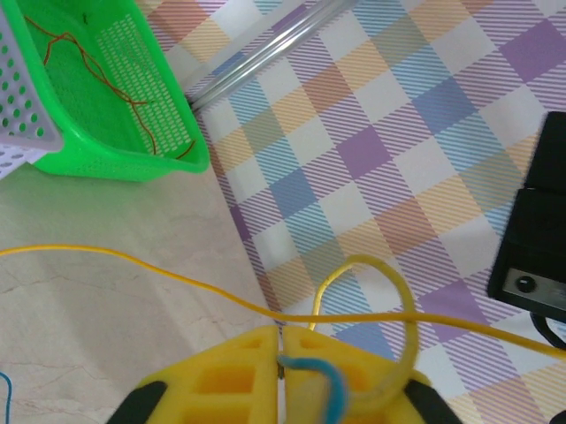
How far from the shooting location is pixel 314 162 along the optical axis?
2.523ft

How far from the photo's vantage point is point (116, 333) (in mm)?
350

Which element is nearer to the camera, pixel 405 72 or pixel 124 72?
pixel 124 72

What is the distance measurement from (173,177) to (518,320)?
63.7 centimetres

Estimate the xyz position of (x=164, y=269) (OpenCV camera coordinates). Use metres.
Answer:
(-0.152, 0.076, 0.462)

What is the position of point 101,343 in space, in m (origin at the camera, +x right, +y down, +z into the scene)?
(-0.169, 0.125, 0.330)

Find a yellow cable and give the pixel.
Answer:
(177,278)

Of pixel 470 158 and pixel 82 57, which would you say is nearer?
pixel 82 57

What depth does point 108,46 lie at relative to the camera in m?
0.562

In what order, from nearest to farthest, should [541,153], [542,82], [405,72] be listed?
[541,153] < [542,82] < [405,72]

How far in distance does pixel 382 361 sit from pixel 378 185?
0.669 meters

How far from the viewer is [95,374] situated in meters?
0.310

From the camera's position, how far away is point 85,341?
317 millimetres

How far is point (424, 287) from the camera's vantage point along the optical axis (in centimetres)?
64.8

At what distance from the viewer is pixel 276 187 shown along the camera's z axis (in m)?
0.795

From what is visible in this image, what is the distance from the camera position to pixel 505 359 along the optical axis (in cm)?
58.3

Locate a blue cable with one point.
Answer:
(309, 364)

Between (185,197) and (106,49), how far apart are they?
0.271m

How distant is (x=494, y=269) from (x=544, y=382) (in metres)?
0.615
